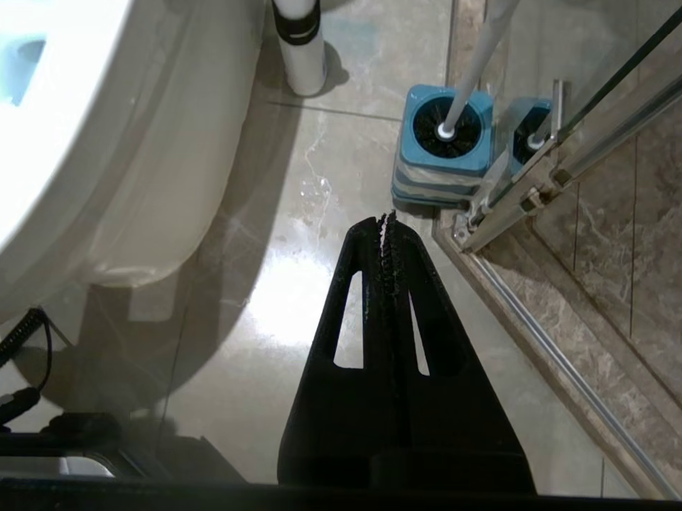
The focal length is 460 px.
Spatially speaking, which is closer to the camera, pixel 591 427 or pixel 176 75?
pixel 176 75

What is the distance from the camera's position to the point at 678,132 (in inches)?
27.65

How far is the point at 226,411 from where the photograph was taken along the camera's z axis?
63.6 cm

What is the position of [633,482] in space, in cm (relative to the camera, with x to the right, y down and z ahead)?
(37.0, 28.7, 57.9)

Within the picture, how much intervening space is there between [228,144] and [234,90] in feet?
0.254

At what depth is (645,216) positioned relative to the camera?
0.666 metres

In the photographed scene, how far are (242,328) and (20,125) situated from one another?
429mm

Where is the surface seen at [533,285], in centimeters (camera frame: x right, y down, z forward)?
(25.8, 4.0, 61.7)

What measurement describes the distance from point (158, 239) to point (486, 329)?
1.516 feet

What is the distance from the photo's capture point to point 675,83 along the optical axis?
226 mm

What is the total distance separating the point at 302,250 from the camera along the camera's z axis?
26.70 inches

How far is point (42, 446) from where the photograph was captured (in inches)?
15.90

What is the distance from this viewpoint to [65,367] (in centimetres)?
65.0

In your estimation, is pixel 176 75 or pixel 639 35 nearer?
pixel 639 35

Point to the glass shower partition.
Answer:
(596, 93)

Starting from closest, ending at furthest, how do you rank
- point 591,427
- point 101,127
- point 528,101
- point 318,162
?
1. point 101,127
2. point 528,101
3. point 591,427
4. point 318,162

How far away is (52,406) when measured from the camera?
63.7cm

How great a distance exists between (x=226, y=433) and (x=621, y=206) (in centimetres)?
64.8
